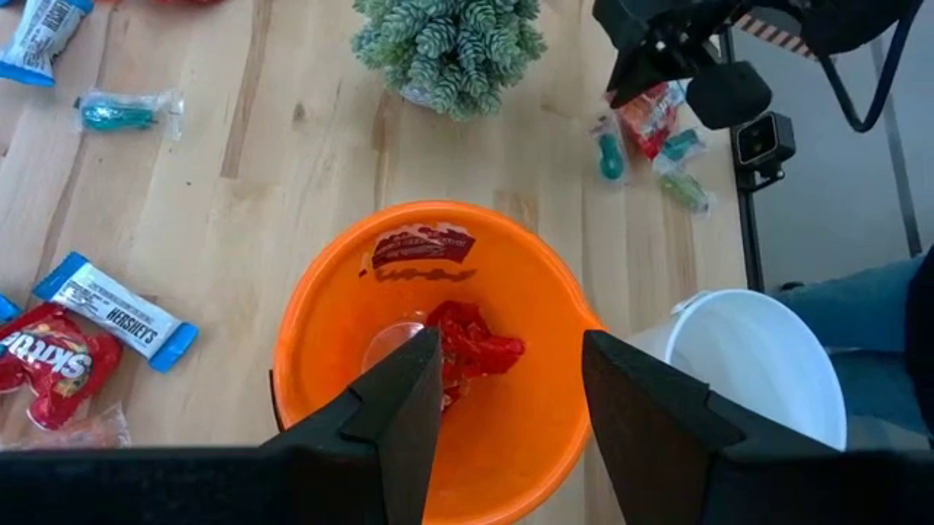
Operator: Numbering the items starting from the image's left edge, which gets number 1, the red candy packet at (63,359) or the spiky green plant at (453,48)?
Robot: the red candy packet
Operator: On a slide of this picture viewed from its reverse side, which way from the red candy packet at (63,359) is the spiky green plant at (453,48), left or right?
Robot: left
